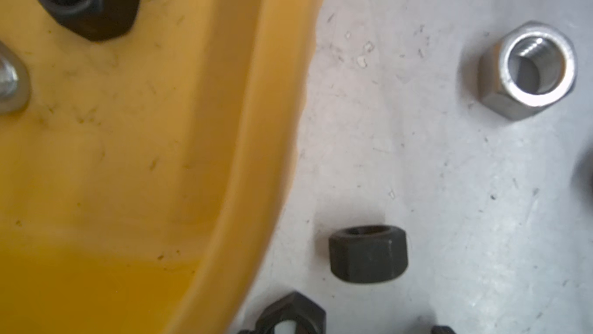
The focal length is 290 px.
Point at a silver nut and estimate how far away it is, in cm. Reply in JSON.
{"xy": [527, 67], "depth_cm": 9.2}
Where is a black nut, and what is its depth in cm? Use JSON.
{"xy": [92, 14], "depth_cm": 8.3}
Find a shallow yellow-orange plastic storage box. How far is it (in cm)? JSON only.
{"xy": [89, 213], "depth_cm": 9.4}
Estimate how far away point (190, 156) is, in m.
0.09
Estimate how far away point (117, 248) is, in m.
0.09
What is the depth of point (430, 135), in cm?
9.6
